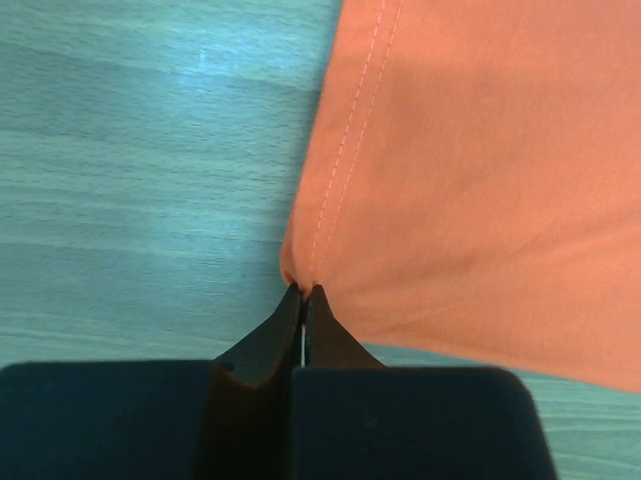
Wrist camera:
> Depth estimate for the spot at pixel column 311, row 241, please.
Approx. 15.1 cm
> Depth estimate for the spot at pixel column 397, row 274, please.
Approx. 15.3 cm
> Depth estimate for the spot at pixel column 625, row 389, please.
Approx. 17.6 cm
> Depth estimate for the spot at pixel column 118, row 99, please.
Approx. 13.4 cm
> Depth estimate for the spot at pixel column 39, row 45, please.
Approx. 12.9 cm
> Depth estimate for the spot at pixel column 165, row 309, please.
Approx. 16.1 cm
